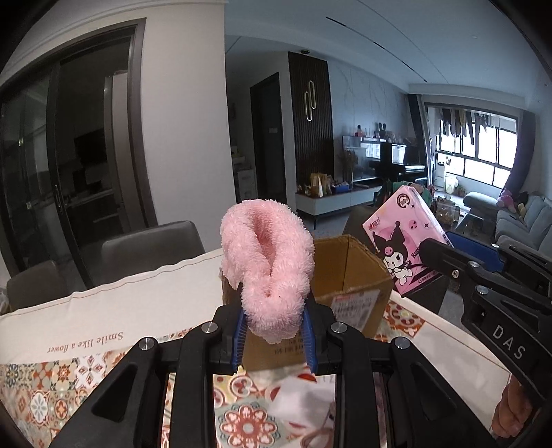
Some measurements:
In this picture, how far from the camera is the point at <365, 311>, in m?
0.263 m
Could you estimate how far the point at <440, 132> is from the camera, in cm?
338.7 cm
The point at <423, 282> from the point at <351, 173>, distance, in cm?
291.3 cm
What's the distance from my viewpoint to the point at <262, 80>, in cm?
255.0 cm
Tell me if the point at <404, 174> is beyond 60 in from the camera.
yes
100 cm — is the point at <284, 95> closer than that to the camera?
no
